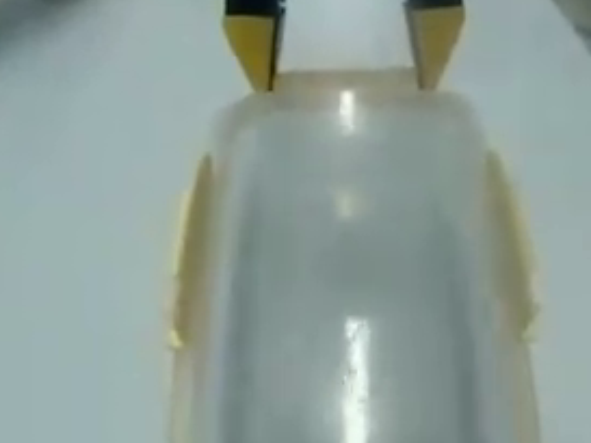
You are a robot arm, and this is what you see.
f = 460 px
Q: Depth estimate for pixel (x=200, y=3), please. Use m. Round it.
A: I'd say 0.41 meters.
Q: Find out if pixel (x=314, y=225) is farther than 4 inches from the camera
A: Yes.
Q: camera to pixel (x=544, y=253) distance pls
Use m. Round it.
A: I'd estimate 0.22 meters.
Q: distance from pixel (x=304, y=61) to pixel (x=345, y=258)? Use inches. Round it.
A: It's about 7 inches.
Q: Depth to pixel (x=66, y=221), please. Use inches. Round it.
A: Looks like 11 inches.
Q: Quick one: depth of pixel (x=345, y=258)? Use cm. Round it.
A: That's 20 centimeters.
